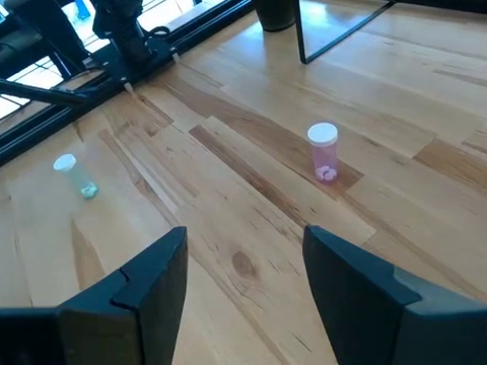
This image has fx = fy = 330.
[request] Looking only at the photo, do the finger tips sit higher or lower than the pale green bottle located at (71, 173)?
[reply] lower
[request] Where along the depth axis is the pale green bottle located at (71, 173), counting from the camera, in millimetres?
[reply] 403 millimeters
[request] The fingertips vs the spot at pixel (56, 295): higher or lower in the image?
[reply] higher
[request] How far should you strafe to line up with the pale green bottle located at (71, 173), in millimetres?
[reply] left: 193 millimeters
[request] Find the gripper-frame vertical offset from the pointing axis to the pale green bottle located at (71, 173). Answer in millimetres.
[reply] down: 75 millimeters
